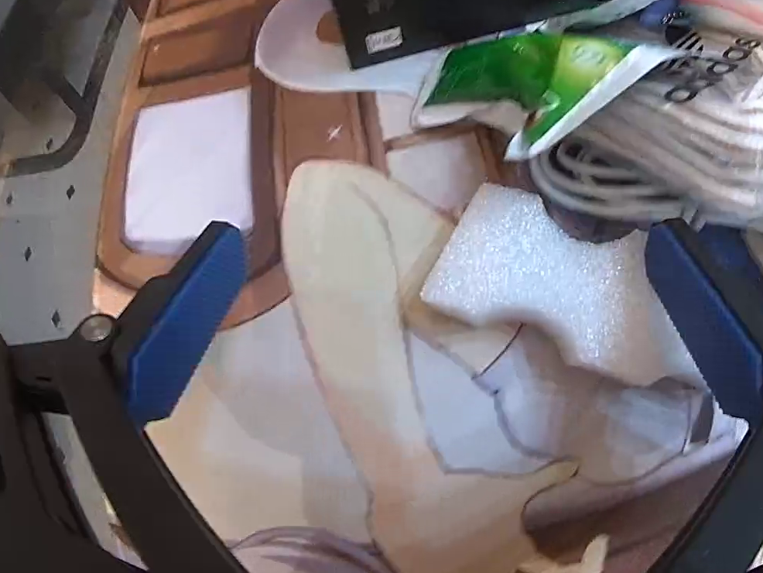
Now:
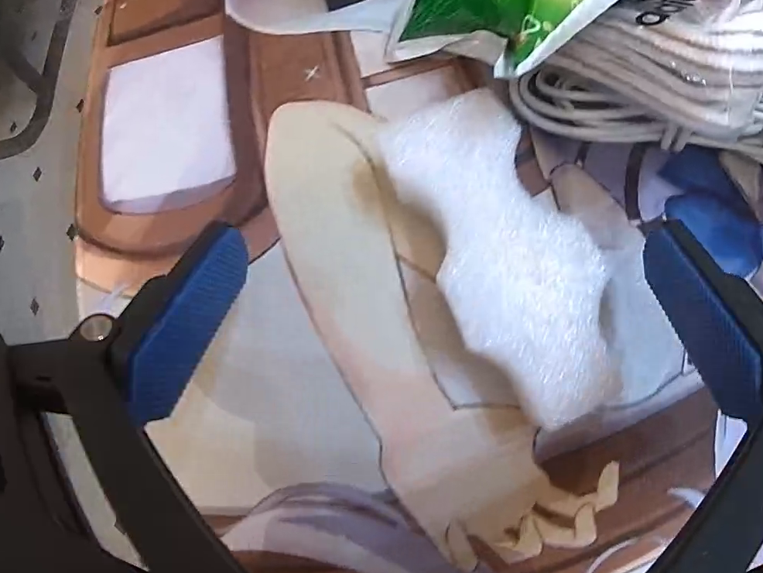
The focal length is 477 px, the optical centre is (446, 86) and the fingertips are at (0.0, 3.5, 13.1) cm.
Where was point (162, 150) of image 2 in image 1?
[184, 196]
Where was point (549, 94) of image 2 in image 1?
[569, 168]
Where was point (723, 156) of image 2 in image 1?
[746, 235]
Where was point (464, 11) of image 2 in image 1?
[487, 80]
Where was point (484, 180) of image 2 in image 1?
[496, 247]
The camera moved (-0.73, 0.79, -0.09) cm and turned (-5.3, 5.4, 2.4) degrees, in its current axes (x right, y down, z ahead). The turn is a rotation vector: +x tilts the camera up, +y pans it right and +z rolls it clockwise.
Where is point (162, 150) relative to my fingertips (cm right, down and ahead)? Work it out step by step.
Same point in image 1: (184, 196)
Lens distortion: too large to triangulate
Depth: about 14.4 cm
Right of the camera: about -9.9 cm
Down from the camera: about 2.2 cm
From the fingertips = (right, down, depth) - fingertips = (-9.9, 2.2, 14.4) - (0.0, 3.5, 13.1) = (-9.9, -1.3, 1.3) cm
Would the fingertips close on that exact spot? no
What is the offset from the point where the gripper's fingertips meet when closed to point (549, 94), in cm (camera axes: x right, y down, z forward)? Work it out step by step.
Same point in image 1: (569, 168)
Lens distortion: too large to triangulate
Depth: about 13.8 cm
Right of the camera = (x - centre x) * depth / focal length = (549 - 446) * 13.8 / 477 = 3.0 cm
Down from the camera = (y - centre y) * depth / focal length = (94 - 86) * 13.8 / 477 = 0.2 cm
From the fingertips = (right, down, depth) - fingertips = (3.0, 0.2, 13.8) - (0.0, 3.5, 13.1) = (3.0, -3.3, 0.7) cm
Would the fingertips close on that exact spot? no
